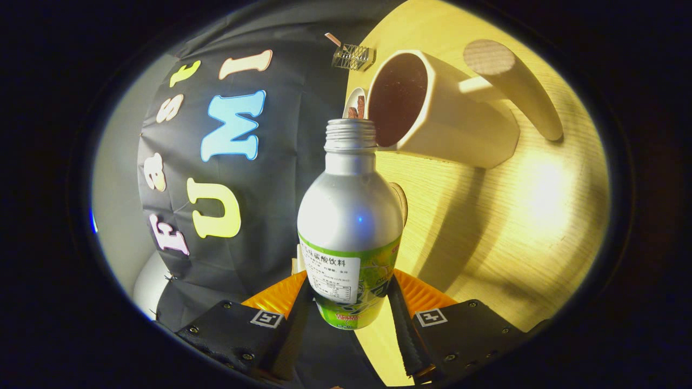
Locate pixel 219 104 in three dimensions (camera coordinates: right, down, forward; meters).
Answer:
(-0.578, -0.483, 0.485)

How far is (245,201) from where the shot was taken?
25.37 inches

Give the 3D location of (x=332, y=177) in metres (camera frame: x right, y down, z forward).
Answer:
(-0.010, -0.014, 0.090)

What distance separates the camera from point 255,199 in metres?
0.66

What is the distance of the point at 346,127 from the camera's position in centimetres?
8.1

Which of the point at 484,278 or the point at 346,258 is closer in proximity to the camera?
the point at 346,258

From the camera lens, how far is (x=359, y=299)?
10.2 cm

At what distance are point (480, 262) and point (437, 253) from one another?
0.229 feet

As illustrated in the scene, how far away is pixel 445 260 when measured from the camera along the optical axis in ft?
0.63

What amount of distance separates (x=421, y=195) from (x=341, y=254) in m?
0.20

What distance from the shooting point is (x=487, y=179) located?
0.457 feet

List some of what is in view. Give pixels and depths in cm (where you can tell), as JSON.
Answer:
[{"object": "wooden table", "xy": [513, 226]}, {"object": "silver metal bottle", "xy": [350, 216], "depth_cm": 8.3}, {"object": "big handle", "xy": [513, 80]}, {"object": "black cloth wall", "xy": [270, 205], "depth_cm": 67.8}, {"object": "small white dish", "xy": [353, 101], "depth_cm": 43.8}, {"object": "clear little box", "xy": [354, 57]}]

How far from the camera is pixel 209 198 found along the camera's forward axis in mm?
597

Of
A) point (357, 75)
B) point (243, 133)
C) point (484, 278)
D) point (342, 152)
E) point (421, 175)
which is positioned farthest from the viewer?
point (243, 133)

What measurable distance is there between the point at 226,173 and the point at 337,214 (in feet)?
2.41

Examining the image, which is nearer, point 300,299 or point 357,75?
point 300,299

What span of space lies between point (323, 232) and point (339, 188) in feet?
0.09

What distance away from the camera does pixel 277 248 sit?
0.74 meters
